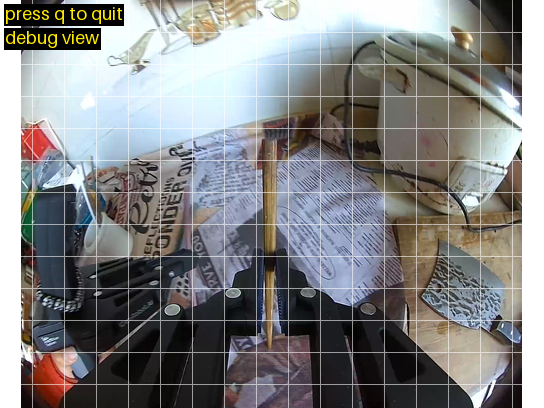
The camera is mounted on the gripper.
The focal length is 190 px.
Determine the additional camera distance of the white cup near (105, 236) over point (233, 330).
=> roughly 8.0 inches
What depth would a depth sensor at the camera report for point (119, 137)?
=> roughly 14.7 inches
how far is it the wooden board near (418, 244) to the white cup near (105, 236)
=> roughly 19.7 inches
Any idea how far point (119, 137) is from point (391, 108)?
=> roughly 22.7 inches
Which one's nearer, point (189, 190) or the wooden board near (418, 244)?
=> the wooden board near (418, 244)
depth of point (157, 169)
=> roughly 17.8 inches
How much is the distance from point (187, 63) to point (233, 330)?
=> roughly 14.9 inches
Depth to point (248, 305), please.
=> roughly 2.9 inches
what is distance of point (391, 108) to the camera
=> roughly 7.1 inches
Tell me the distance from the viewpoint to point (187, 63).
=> roughly 9.9 inches
